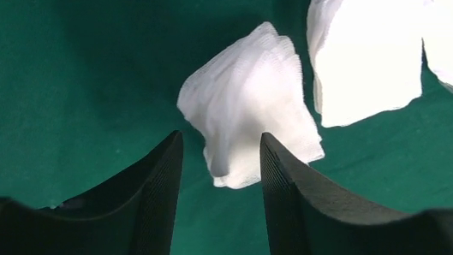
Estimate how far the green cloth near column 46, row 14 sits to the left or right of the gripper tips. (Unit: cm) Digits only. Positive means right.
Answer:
-6
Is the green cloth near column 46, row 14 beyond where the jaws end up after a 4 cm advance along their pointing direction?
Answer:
No.
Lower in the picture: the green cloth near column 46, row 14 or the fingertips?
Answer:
The fingertips.
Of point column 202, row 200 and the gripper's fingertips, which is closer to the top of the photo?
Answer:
The gripper's fingertips.
